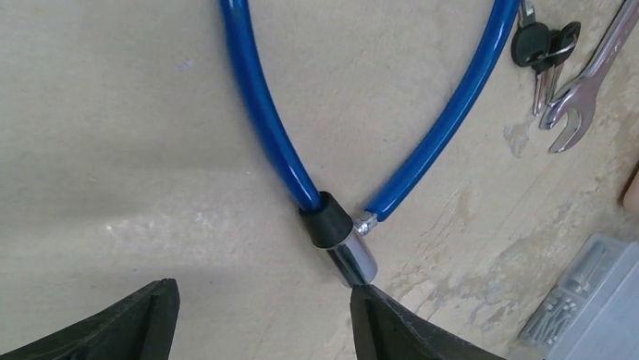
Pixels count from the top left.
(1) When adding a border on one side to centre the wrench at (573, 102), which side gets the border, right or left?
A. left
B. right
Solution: B. right
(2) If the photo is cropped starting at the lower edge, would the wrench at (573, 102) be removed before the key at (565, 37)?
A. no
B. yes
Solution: B. yes
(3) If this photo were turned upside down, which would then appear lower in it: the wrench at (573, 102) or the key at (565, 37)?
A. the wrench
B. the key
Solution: B. the key
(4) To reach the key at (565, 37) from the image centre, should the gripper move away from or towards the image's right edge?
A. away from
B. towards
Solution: B. towards
